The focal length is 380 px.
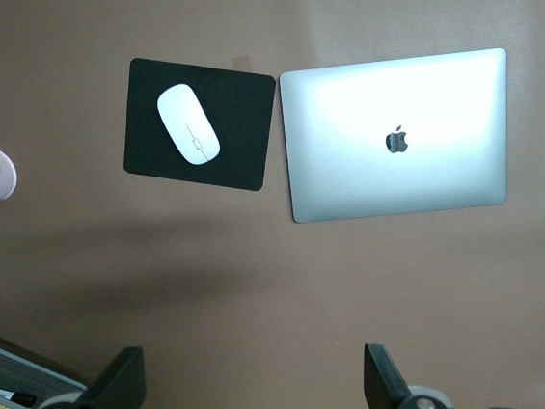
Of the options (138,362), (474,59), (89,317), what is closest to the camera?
(138,362)

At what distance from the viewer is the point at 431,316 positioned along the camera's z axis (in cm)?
56.2

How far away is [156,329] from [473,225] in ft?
1.665

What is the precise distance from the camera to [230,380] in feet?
1.963

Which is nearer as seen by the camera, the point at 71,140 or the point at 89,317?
the point at 71,140

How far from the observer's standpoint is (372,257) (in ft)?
1.810

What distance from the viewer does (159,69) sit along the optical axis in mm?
525

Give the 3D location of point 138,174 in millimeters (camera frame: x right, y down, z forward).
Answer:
(-196, -44, 551)

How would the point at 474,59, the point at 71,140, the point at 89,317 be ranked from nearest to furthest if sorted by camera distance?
1. the point at 474,59
2. the point at 71,140
3. the point at 89,317

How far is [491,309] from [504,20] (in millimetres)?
408

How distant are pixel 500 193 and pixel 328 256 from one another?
0.854 ft

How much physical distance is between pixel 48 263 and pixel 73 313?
0.089m

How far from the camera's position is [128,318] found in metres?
0.590

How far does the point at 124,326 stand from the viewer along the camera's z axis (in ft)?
1.945

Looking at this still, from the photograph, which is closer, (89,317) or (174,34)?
(174,34)

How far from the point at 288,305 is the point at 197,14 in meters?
0.435

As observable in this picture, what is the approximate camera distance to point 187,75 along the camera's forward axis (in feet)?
1.718

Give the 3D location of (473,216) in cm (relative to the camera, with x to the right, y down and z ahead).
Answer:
(29.1, 1.8, 53.3)

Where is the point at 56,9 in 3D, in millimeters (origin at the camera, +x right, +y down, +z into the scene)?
(-296, -268, 520)

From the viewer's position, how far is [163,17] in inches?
20.22

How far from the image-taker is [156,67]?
524 millimetres

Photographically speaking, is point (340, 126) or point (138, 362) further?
point (340, 126)

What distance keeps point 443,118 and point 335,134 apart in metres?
0.150
